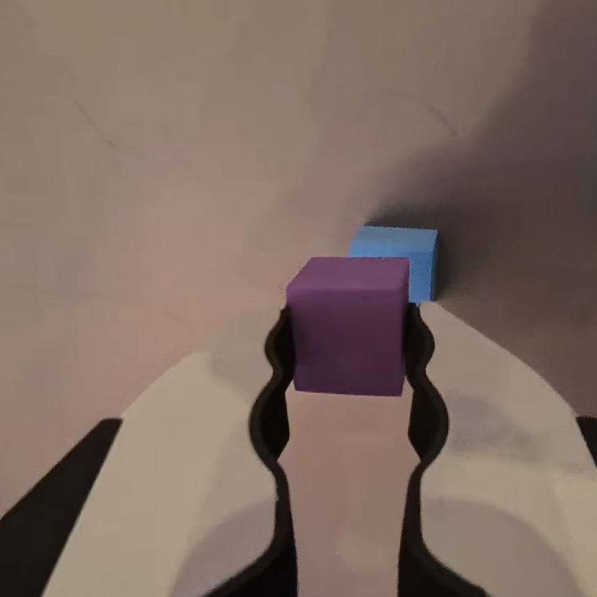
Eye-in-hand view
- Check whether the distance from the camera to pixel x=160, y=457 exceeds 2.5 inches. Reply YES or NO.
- YES
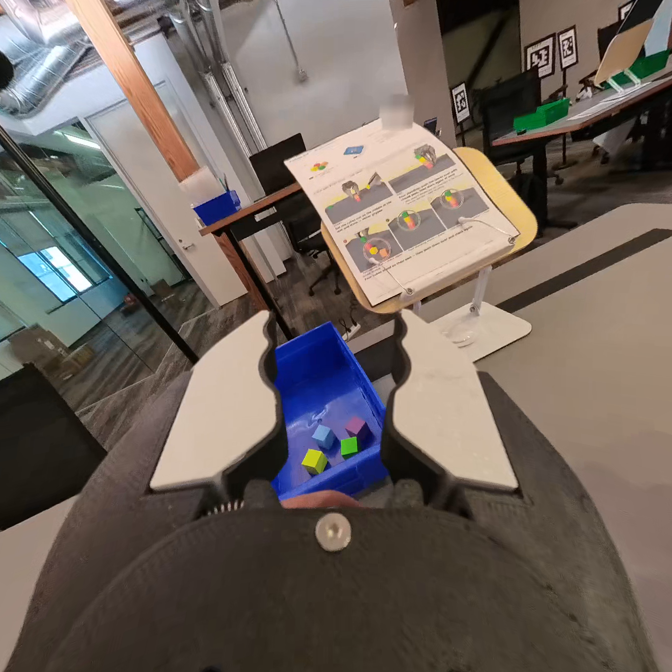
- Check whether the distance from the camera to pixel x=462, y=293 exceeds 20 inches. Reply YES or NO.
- YES
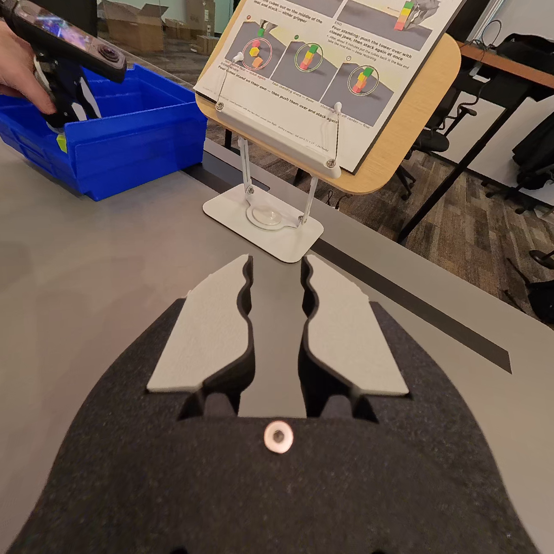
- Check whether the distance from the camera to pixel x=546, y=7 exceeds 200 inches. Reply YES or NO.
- NO
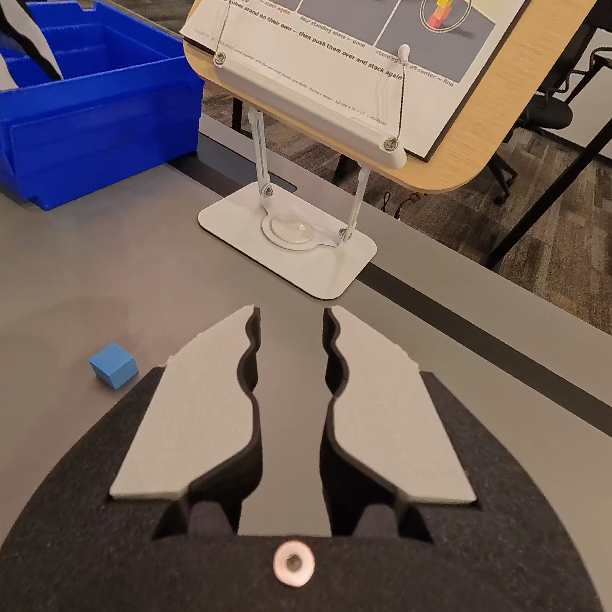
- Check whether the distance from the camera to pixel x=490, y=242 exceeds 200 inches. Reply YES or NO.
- NO
